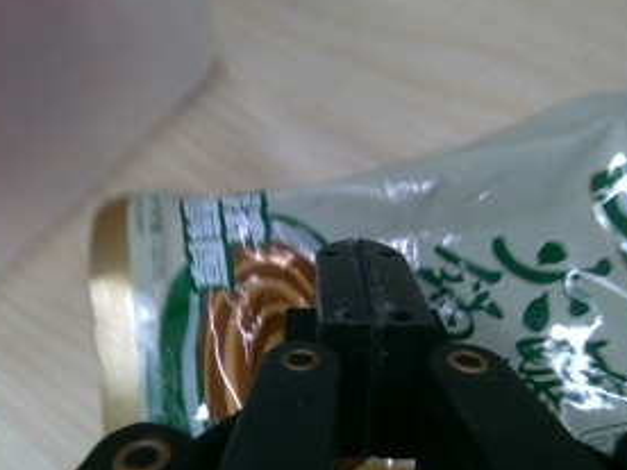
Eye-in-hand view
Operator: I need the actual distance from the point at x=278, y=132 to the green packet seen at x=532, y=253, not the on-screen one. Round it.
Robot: 0.08 metres
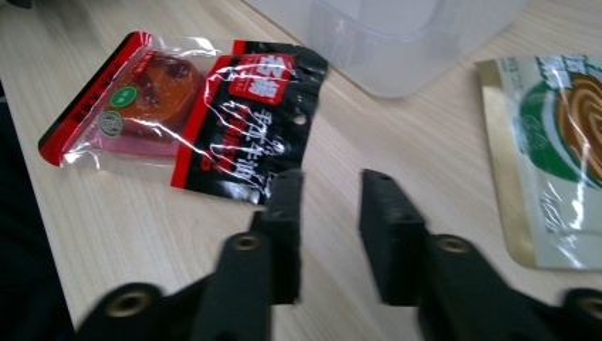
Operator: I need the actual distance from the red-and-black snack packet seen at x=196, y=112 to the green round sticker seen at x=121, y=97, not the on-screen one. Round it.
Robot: 0.05 metres
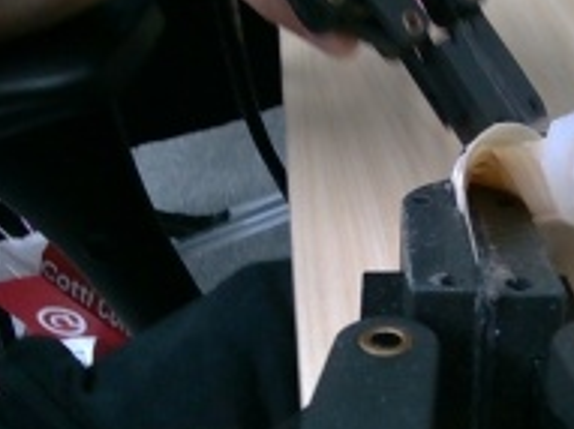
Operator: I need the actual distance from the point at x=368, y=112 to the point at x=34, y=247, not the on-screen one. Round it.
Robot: 0.96 metres
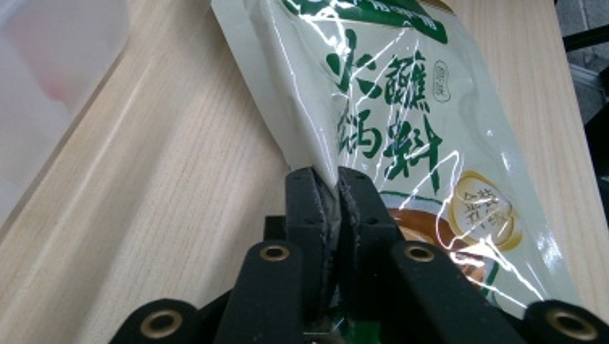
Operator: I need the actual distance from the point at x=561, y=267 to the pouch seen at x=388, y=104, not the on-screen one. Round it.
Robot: 0.08 metres
